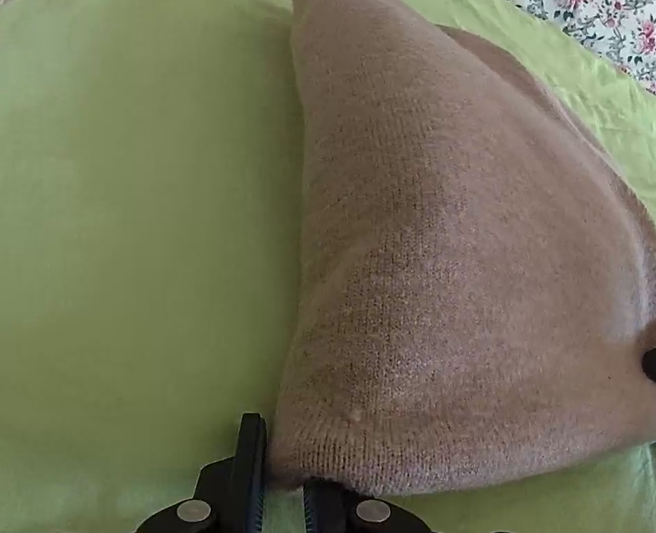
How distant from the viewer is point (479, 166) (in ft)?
0.448

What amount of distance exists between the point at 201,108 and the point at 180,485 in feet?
0.563

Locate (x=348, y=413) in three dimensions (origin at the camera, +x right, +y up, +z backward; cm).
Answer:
(0.5, -3.2, -8.9)

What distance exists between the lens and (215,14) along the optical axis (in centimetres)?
25.9

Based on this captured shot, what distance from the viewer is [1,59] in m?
0.192

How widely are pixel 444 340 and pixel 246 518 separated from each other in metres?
0.063

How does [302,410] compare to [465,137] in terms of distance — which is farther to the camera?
[465,137]

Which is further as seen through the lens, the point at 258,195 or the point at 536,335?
the point at 258,195

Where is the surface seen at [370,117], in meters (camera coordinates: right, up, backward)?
(0.015, 0.049, -0.135)

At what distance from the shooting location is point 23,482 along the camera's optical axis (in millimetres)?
83

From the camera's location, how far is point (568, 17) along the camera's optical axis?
430 millimetres

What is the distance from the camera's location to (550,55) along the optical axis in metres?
0.403

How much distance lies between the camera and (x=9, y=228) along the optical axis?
130mm

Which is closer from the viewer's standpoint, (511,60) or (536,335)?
(536,335)

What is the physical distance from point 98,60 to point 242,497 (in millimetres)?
245

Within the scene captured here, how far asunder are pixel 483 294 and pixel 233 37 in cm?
22.8

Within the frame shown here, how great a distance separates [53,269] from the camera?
0.412 feet

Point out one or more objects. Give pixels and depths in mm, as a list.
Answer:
- green sheet (11, 240): 127 mm
- beige knitted garment (444, 254): 112 mm
